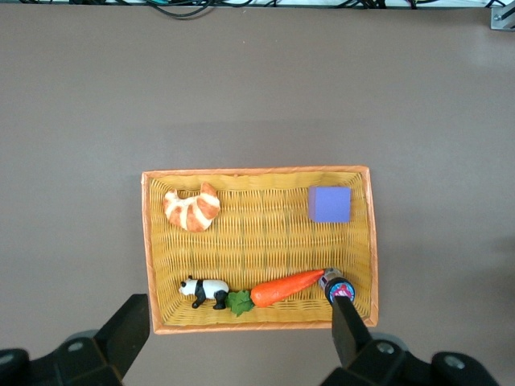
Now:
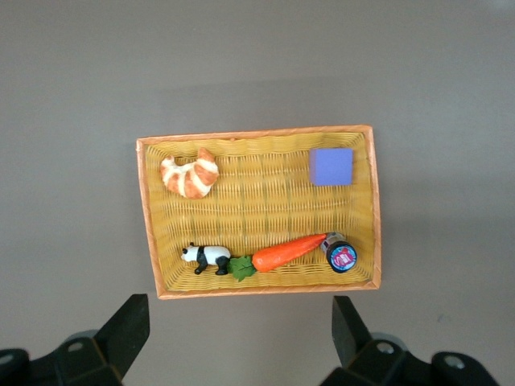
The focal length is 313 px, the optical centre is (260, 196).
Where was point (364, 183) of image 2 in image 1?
[362, 221]
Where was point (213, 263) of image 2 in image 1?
[211, 297]
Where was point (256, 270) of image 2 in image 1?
[254, 305]
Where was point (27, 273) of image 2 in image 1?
[18, 303]
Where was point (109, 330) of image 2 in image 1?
on the gripper
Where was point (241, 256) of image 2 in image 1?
[240, 290]
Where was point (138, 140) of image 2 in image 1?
[144, 173]
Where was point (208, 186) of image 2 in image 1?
[209, 220]
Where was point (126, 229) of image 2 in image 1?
[125, 260]
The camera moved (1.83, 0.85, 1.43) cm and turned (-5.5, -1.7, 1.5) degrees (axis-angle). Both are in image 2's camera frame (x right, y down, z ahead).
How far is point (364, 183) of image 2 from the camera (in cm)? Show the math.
Same point in image 1: (362, 221)
Lens distortion: small
Without the rotation = (362, 221) rotated by (5.5, 1.7, -1.5) degrees = (372, 188)
Disparity in x = 372 - 364 = 8 px, too small to triangulate
Estimated depth ~ 53.5 cm
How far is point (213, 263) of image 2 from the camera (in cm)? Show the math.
Same point in image 1: (211, 297)
Lens distortion: small
Without the rotation = (211, 297) rotated by (5.5, 1.7, -1.5) degrees = (224, 265)
Disparity in x = 224 - 213 = 11 px
Pixels from centre = 224 - 260 = -36 px
Depth = (focal length * move right - pixels from centre * move ahead) / disparity = (313 * 1.83 - (-36) * 1.43) / 11 = (572.79 - (-51.48)) / 11 = 624.27 / 11 = 56.8 cm
